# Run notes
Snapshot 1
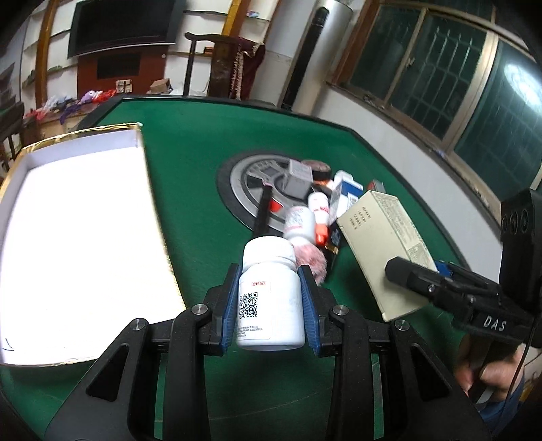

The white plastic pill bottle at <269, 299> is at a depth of 95 millimeters.
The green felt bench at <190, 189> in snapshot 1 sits 253 millimeters from the camera.
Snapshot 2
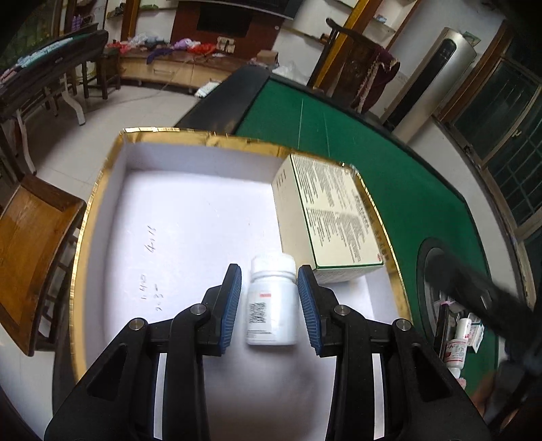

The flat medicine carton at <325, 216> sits 150 millimeters from the camera.
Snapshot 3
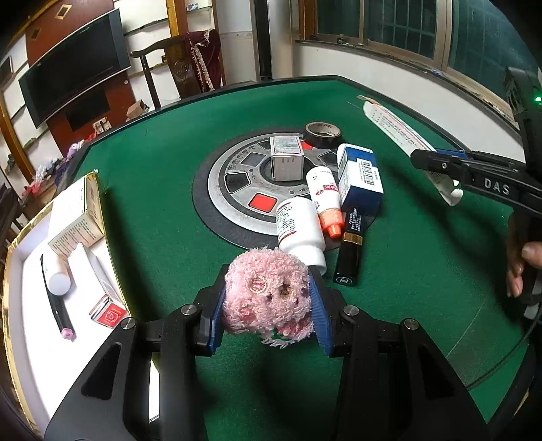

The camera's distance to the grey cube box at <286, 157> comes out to 206 millimeters.
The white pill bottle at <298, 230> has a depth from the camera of 147 millimeters.
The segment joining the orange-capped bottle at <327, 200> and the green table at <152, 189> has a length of 214 millimeters.
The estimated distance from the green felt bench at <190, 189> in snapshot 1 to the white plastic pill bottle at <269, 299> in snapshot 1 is 203 millimeters.
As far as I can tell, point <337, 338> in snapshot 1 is 67 millimeters from the camera.
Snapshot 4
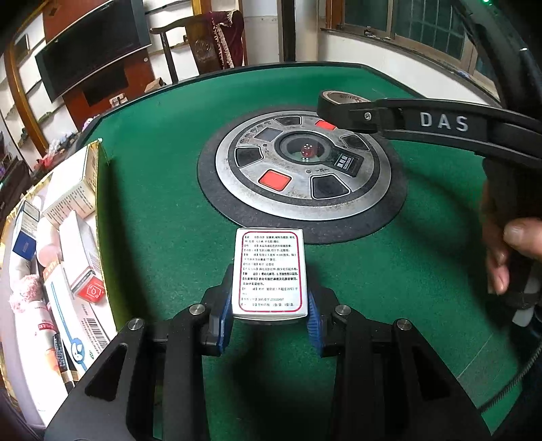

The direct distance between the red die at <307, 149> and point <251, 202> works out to 89 millimeters.
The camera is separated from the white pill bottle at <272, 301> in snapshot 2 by 100 millimeters.
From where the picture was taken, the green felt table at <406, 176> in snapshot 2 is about 374 millimeters away.
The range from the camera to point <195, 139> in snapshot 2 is 149 millimeters.
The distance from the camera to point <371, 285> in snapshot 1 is 163 millimeters.
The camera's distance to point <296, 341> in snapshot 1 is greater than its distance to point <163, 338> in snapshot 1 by 21 millimeters.
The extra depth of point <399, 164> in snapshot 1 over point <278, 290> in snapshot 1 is 1069 millimeters.
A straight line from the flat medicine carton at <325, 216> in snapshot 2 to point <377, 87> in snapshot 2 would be 1101 millimeters long.
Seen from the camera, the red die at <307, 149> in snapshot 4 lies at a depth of 208 millimeters.
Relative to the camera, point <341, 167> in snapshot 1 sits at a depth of 444 millimeters.
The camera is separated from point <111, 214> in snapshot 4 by 174 millimeters.
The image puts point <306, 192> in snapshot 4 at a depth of 173 millimeters.
